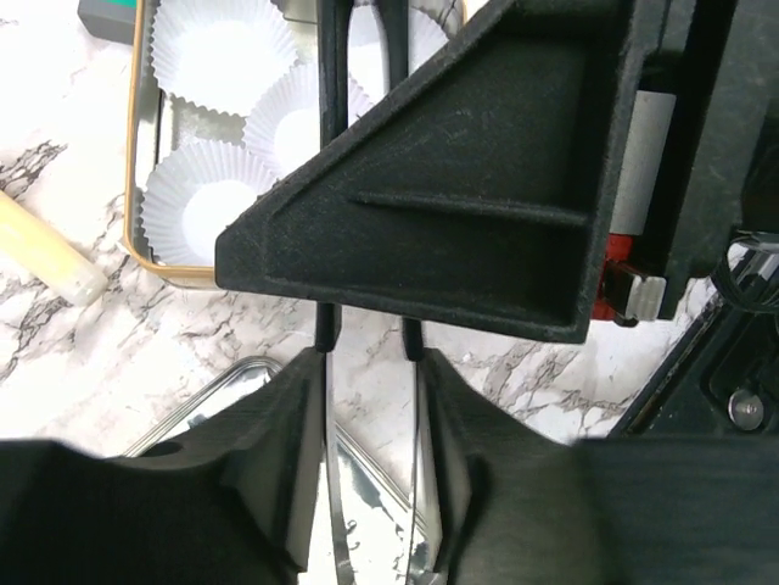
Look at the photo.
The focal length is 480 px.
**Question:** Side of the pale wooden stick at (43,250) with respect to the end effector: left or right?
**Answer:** left

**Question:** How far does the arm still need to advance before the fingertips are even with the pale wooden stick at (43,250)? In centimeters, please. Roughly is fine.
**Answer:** approximately 10 cm

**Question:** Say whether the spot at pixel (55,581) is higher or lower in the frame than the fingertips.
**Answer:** lower

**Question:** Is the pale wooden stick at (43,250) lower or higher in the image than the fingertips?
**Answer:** higher

